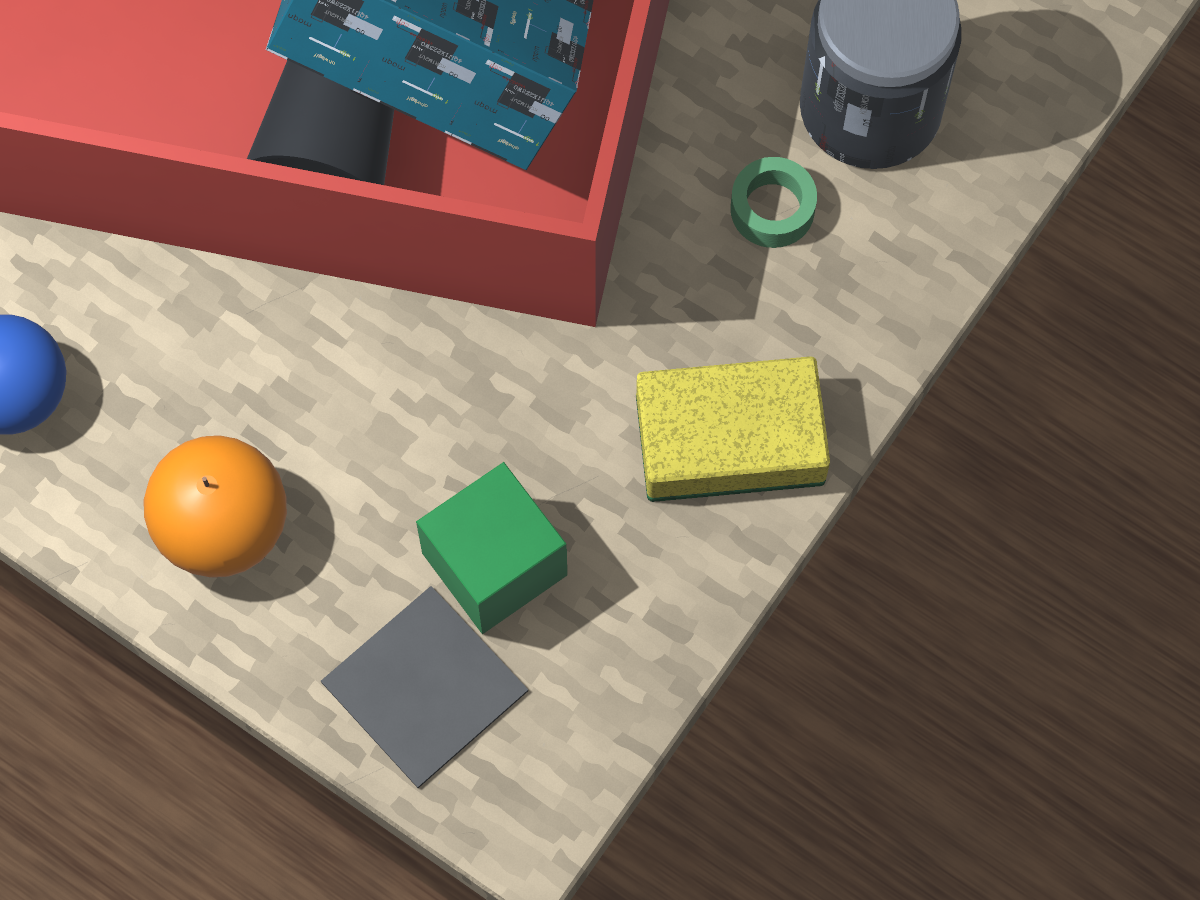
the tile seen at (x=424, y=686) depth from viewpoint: 5.0ft
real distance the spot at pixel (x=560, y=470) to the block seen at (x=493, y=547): 0.3ft
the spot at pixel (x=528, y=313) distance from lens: 5.3ft
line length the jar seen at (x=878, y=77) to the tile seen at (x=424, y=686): 1.4ft
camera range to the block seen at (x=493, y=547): 4.9ft
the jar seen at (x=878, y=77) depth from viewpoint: 5.0ft
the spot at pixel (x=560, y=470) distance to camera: 5.2ft
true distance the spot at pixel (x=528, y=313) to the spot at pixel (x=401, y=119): 0.5ft
